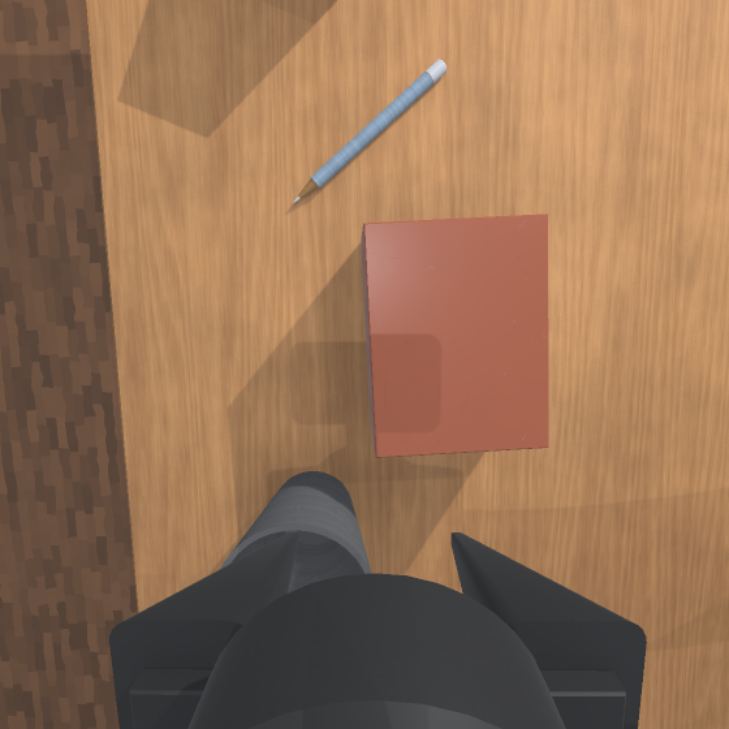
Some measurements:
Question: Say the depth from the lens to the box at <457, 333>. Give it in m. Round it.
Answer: 0.25 m

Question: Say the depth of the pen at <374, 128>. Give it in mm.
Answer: 296 mm

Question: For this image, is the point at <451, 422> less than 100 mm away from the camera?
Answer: no

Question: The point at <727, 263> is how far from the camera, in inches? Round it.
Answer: 13 in

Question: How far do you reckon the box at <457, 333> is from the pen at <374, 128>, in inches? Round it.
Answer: 6 in

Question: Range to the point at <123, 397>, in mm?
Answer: 323 mm

